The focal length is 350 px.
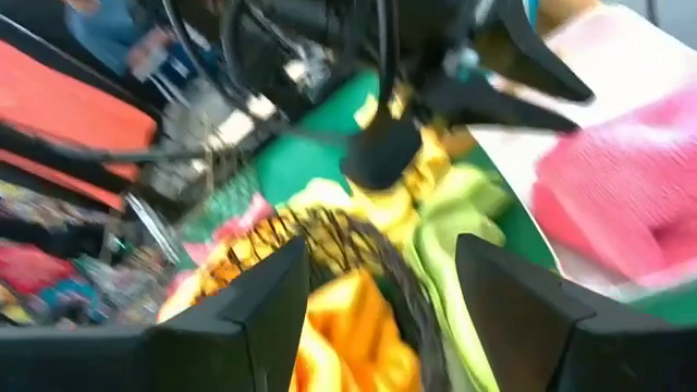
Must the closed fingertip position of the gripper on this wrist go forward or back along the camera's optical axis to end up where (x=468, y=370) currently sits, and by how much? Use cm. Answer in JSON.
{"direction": "forward", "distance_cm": 10.2}

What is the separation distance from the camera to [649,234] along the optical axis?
192 millimetres

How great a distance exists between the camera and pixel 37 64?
110.04 inches

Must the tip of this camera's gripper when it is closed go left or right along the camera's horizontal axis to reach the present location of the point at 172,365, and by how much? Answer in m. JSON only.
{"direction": "left", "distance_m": 0.029}

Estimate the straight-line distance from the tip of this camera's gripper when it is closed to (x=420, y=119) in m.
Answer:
0.106

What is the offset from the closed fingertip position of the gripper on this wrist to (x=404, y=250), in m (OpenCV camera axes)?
(0.031, 0.023, 0.151)

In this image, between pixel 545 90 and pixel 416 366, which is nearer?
pixel 545 90

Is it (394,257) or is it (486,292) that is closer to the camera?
(486,292)

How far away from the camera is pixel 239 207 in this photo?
63.1 centimetres

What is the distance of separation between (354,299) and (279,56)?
16.18 inches

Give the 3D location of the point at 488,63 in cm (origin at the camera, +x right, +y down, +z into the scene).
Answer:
(8.0, -7.5, 20.0)

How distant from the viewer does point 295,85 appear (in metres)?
0.595

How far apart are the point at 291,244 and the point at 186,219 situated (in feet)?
2.384

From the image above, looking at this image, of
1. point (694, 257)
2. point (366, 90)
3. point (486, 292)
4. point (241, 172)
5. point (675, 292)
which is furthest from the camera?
point (241, 172)

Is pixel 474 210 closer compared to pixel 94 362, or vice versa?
pixel 94 362

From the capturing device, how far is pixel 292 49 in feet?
1.888

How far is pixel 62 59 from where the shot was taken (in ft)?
9.434

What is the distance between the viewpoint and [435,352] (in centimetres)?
21.2

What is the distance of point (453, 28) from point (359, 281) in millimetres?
222

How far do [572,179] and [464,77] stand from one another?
9.8 cm

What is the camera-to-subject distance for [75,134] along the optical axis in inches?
109.86

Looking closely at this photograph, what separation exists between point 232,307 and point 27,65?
149.06 inches

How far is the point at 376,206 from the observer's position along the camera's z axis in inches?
14.70

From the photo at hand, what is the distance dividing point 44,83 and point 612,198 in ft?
12.259

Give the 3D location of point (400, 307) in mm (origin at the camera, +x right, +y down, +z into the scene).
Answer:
(51, 110, 344)

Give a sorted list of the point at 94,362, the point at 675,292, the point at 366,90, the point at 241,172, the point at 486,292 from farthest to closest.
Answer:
the point at 241,172
the point at 366,90
the point at 675,292
the point at 486,292
the point at 94,362

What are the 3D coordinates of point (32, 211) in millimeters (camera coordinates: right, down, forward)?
(-1964, 106, 2170)
